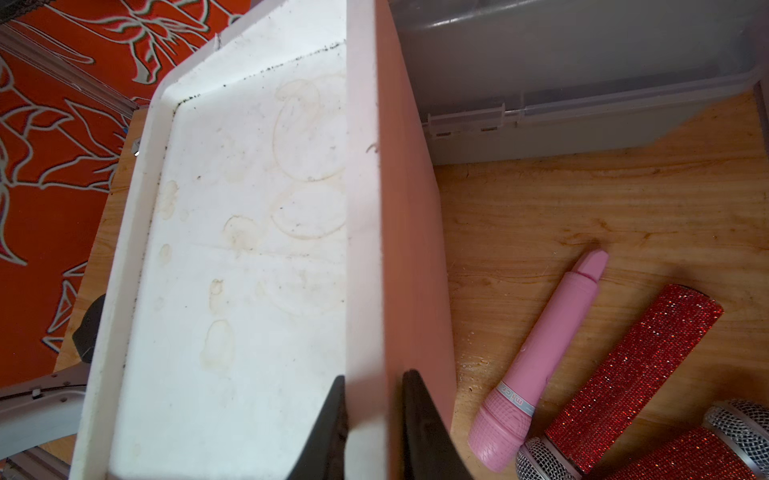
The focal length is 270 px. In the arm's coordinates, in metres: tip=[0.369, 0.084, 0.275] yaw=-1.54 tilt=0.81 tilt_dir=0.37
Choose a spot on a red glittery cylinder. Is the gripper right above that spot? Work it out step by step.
Red glittery cylinder: pixel (658, 342)
Going straight down, the gripper lands at: (380, 387)
Gap right in the picture ≈ 0.187 m
Gap up in the picture ≈ 0.004 m
Picture right, in the arm's axes = (cos(yaw), sin(yaw)) = (cos(-1.54), sin(-1.54)) = (0.031, -1.000)
Picture up, in the arm's axes = (-sin(yaw), cos(yaw)) = (1.000, 0.031)
Move = gap right * picture right + gap up * picture up = 0.187 * (0.031, -1.000) + 0.004 * (1.000, 0.031) = (0.010, -0.187) m
New position = tip + move = (0.369, 0.084) + (0.010, -0.187) = (0.379, -0.103) m
Distance to move = sqrt(0.010^2 + (-0.187)^2) = 0.187 m
Lined up (within 0.02 m)? 0.187 >= 0.02, so no
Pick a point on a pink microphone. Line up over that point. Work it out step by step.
Pink microphone: pixel (503, 421)
Going straight down, the gripper lands at: (380, 387)
Gap right in the picture ≈ 0.050 m
Gap up in the picture ≈ -0.067 m
Picture right, in the arm's axes = (cos(yaw), sin(yaw)) = (cos(-1.54), sin(-1.54)) = (0.031, -1.000)
Picture up, in the arm's axes = (-sin(yaw), cos(yaw)) = (1.000, 0.031)
Move = gap right * picture right + gap up * picture up = 0.050 * (0.031, -1.000) + (-0.067) * (1.000, 0.031) = (-0.065, -0.052) m
New position = tip + move = (0.369, 0.084) + (-0.065, -0.052) = (0.304, 0.032) m
Distance to move = sqrt((-0.065)^2 + (-0.052)^2) = 0.083 m
Lined up already (within 0.02 m)? 0.083 >= 0.02, so no
